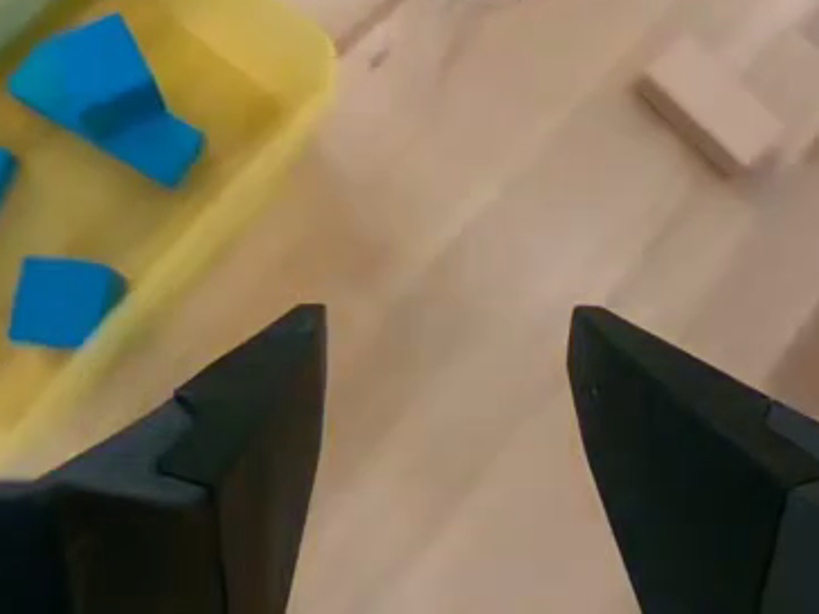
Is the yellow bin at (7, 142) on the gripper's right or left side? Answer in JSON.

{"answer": "left"}

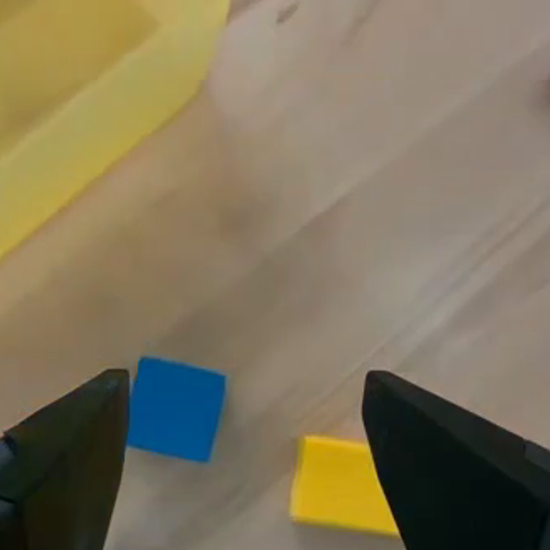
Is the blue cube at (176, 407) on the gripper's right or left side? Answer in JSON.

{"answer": "left"}

